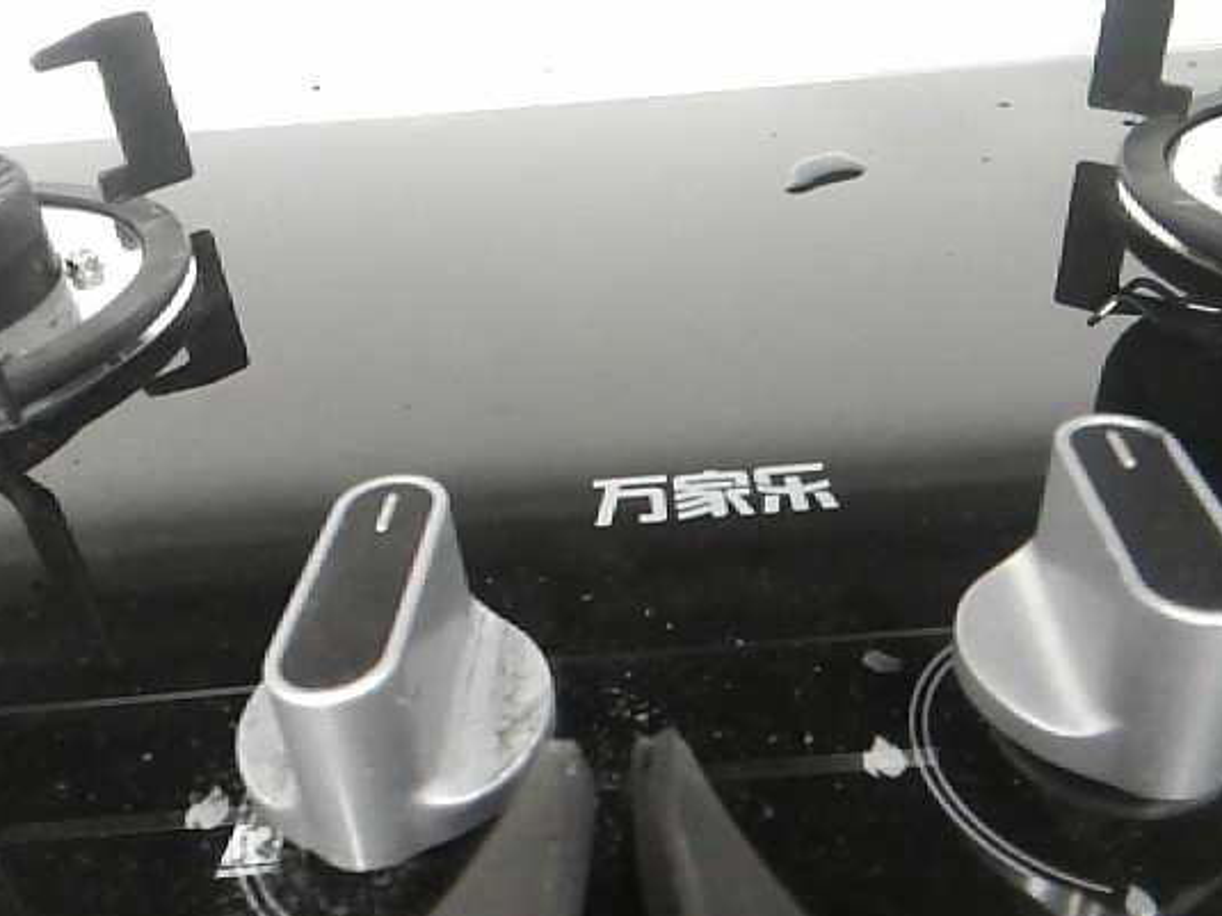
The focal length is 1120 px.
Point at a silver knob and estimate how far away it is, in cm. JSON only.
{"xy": [389, 661], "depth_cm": 13.7}
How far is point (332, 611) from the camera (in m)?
0.14
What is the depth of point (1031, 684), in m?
0.15
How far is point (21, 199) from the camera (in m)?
0.30
